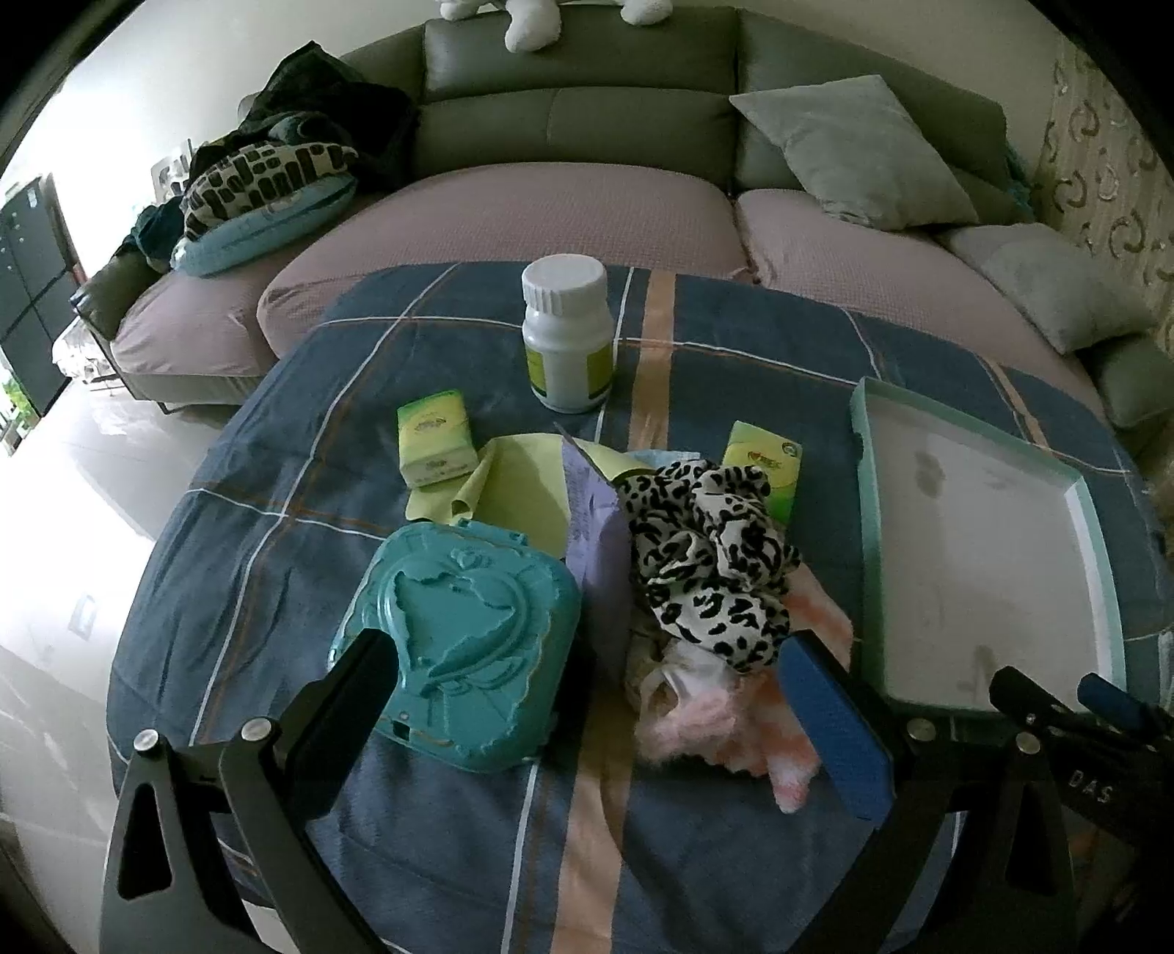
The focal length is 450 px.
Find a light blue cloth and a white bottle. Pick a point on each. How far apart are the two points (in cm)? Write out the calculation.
Light blue cloth: at (254, 233), depth ~ 54.7 cm
White bottle: at (569, 326), depth ~ 24.5 cm
Difference in the image plane ~ 71.5 cm
Depth difference = 54.7 - 24.5 = 30.2 cm
Total distance = sqrt(difference in the image plane**2 + depth difference**2) = sqrt(71.5**2 + 30.2**2) = 77.6 cm
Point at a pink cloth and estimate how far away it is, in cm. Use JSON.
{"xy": [731, 720], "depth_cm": 11.9}
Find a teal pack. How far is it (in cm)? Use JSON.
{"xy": [478, 614], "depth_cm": 13.7}
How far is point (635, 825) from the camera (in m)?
0.157
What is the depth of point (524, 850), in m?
0.151
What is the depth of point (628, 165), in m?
0.712
